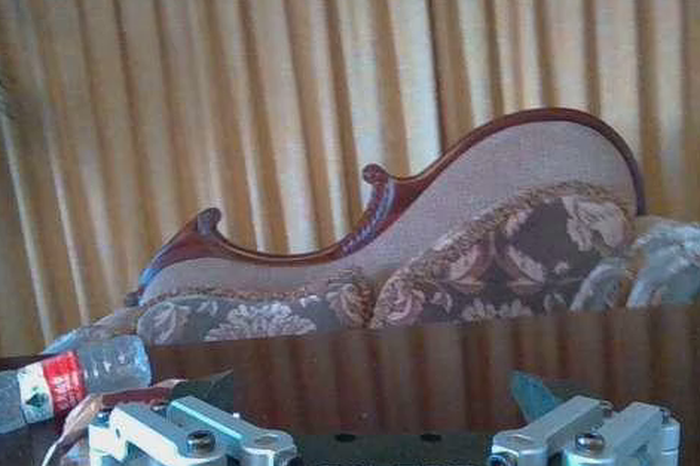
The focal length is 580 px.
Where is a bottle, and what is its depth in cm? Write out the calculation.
Location: (3, 401)
Edges: (20, 368), (37, 422)
Span in the image = √((37 − 20)² + (422 − 368)²) = 57 px
Physical span ≈ 5.4 cm
Distance = focal length × physical span ÷ span in the image = 580 × 5.4 ÷ 57 = 54.9 cm
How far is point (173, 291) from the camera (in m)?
1.766
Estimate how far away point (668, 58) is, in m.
2.209
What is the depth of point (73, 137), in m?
2.504
